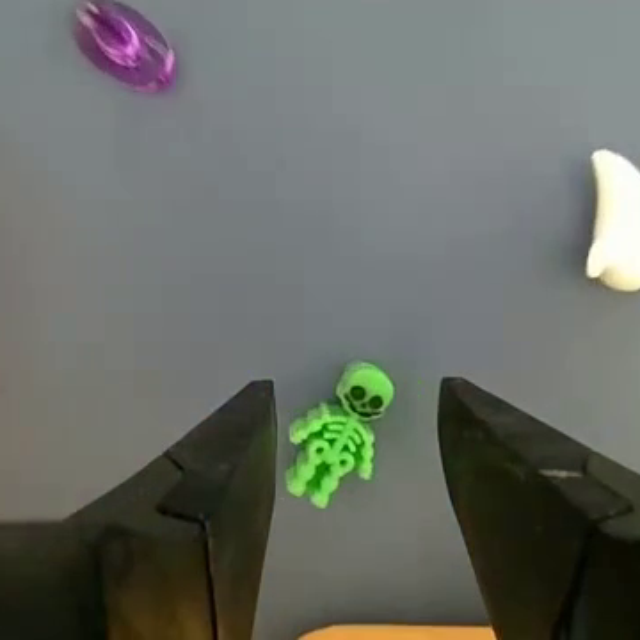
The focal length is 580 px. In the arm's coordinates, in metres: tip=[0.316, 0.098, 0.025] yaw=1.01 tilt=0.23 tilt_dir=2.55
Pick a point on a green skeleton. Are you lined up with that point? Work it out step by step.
Green skeleton: pixel (336, 438)
Where the gripper would land: (346, 386)
Offset right in the image: about -0.003 m
Offset up in the image: about -0.011 m
Image right, in the arm's axes = (cos(yaw), sin(yaw)) = (cos(1.01), sin(1.01)) = (0.532, 0.847)
Image up, in the arm's axes = (-sin(yaw), cos(yaw)) = (-0.847, 0.532)
Move = offset right * image right + offset up * image up = -0.003 * (0.532, 0.847) + (-0.011) * (-0.847, 0.532) = (0.008, -0.008) m
New position = tip + move = (0.316, 0.098) + (0.008, -0.008) = (0.324, 0.090) m
Distance to move = sqrt(0.008^2 + (-0.008)^2) = 0.011 m
Lined up (within 0.02 m)? 0.011 < 0.02, so yes
